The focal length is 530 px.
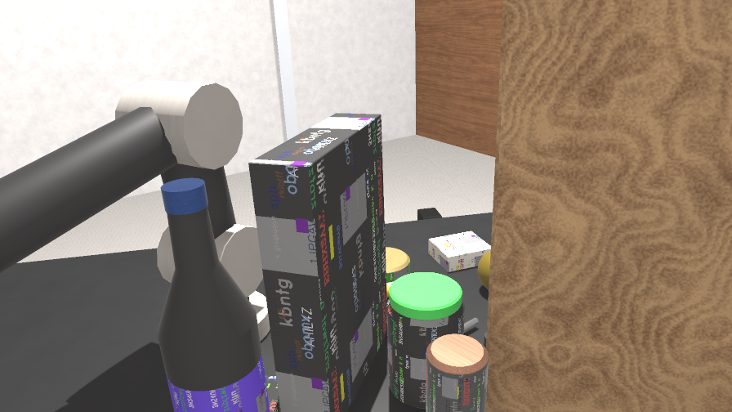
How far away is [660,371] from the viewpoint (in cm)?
43.0

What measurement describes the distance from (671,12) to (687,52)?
0.028 metres

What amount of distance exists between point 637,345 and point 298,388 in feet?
1.020

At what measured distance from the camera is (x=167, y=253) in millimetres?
654

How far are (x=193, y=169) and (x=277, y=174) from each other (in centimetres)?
19.6

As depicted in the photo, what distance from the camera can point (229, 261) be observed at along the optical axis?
0.634m

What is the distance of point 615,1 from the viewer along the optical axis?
13.80 inches

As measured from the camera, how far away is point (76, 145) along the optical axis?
51.1 centimetres

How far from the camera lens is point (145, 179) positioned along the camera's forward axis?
554 mm

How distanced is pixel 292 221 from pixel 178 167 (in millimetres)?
209

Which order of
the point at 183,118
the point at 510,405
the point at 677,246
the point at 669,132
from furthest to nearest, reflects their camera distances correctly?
1. the point at 183,118
2. the point at 510,405
3. the point at 677,246
4. the point at 669,132

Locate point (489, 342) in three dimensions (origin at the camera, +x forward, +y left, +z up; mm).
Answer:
(485, -114, -125)

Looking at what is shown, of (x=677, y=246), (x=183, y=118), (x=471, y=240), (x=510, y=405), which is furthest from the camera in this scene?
(x=471, y=240)

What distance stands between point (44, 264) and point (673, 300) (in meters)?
0.972

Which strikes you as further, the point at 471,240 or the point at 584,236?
the point at 471,240

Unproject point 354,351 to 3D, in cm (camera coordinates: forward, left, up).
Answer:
(57.7, 1.3, -16.0)

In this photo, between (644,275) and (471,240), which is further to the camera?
(471,240)

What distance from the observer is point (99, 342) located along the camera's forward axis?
712mm

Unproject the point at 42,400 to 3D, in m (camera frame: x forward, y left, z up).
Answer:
(0.611, 0.375, -0.226)

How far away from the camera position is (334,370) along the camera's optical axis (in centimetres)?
52.3

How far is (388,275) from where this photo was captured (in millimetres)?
796

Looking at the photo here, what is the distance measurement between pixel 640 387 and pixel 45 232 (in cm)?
54.0

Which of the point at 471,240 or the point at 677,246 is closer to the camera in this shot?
the point at 677,246
